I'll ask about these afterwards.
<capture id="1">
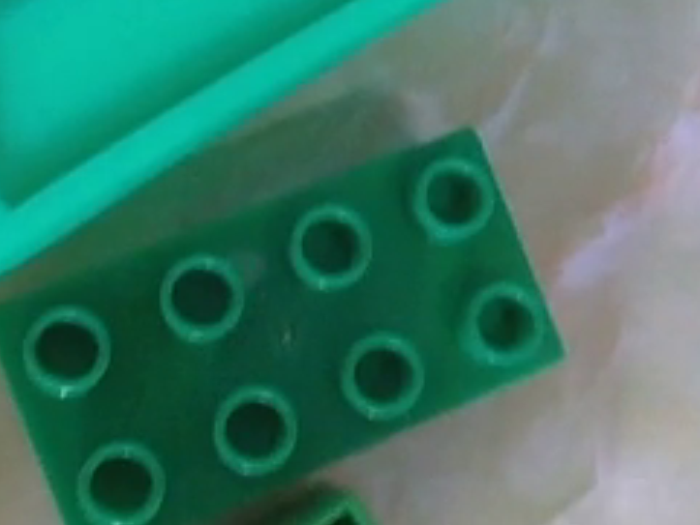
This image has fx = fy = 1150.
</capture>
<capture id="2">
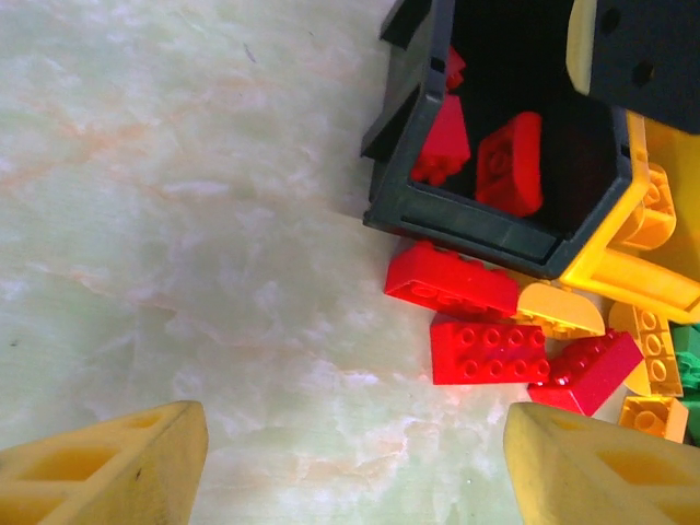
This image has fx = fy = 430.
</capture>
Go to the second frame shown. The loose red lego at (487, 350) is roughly 1.2 inches across.
